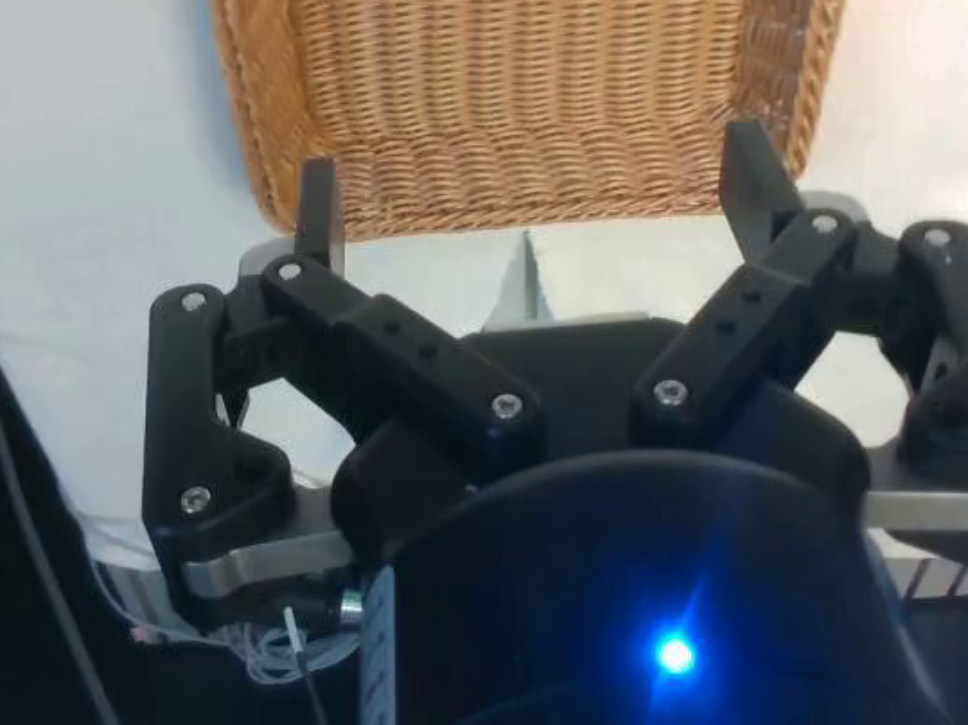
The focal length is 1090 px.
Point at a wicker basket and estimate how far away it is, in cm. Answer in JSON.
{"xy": [519, 60], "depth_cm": 59.6}
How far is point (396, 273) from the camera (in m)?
0.72
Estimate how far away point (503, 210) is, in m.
0.61
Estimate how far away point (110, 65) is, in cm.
60.9
